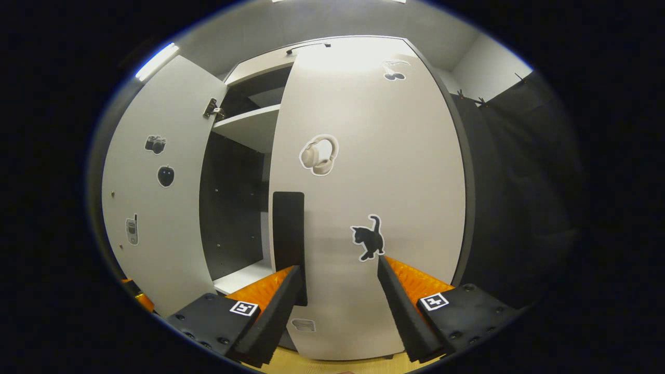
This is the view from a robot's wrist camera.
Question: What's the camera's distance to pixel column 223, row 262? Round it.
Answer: 33 centimetres

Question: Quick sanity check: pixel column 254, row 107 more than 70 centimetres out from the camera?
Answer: nope

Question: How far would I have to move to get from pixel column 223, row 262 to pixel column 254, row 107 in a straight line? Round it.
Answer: 51 centimetres

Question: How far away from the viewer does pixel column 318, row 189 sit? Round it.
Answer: 19 centimetres

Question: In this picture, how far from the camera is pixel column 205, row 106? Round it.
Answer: 24 centimetres

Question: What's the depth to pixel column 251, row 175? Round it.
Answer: 47 centimetres

